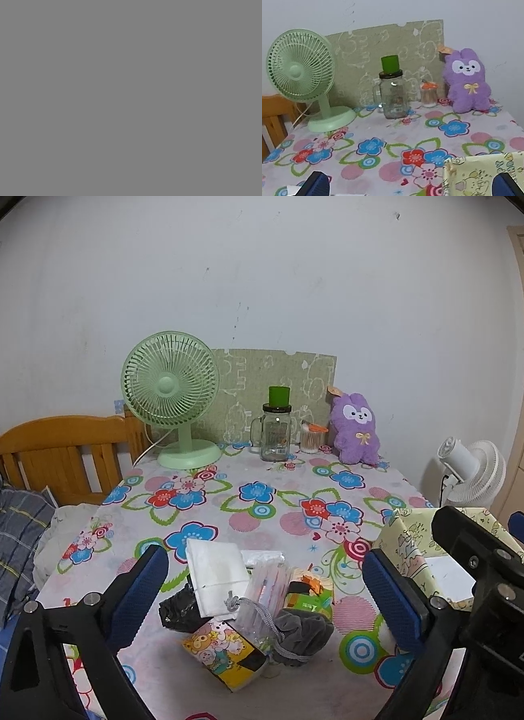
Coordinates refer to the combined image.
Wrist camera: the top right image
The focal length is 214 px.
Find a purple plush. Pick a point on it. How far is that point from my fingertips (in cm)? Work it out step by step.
Where the fingertips would meet: pixel (412, 174), depth ~ 12.9 cm
Purple plush: pixel (467, 82), depth ~ 62.1 cm
Ahead = object depth - fingertip depth = 62.1 - 12.9 = 49.2 cm
Right of the fingertips ~ 17.2 cm
Down from the fingertips ~ -13.6 cm
Total distance = sqrt(ahead**2 + right**2 + down**2) = sqrt(49.2**2 + 17.2**2 + (-13.6)**2) = 53.9 cm
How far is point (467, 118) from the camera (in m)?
0.599
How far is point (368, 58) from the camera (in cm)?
72.3
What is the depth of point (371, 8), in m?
0.652
